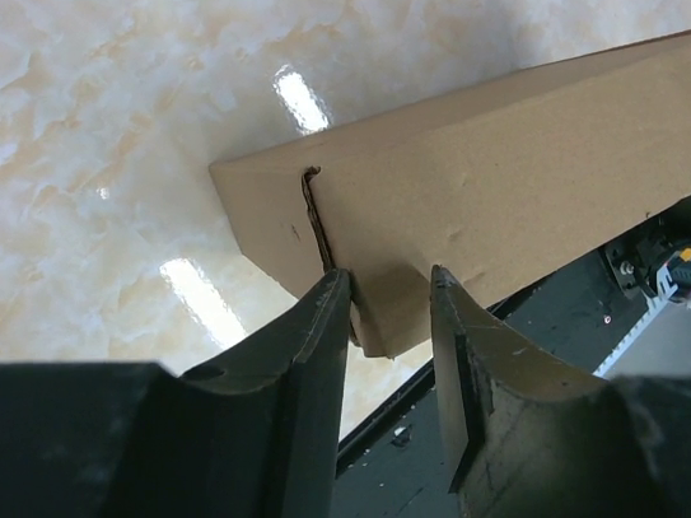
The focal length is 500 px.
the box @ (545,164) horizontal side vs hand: Right.
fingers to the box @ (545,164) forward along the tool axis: 4.7 centimeters.
